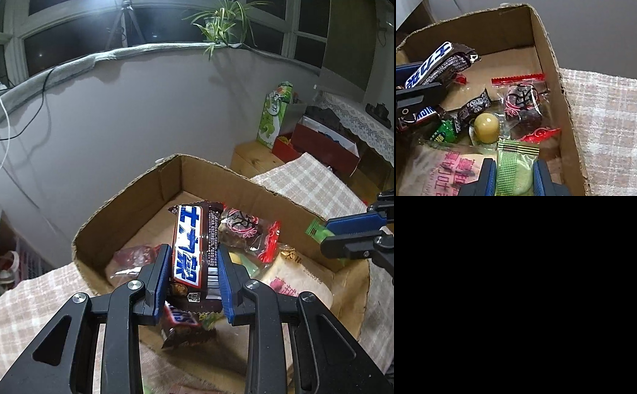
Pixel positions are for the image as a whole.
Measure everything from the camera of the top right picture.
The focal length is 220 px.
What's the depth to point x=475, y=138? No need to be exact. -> That's 21 centimetres.
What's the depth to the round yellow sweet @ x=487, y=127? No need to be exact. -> That's 20 centimetres.
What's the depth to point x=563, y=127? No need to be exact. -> That's 17 centimetres.
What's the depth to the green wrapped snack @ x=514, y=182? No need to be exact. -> That's 12 centimetres.
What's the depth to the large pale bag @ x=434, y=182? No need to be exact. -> That's 16 centimetres.
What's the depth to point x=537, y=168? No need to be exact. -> That's 11 centimetres.
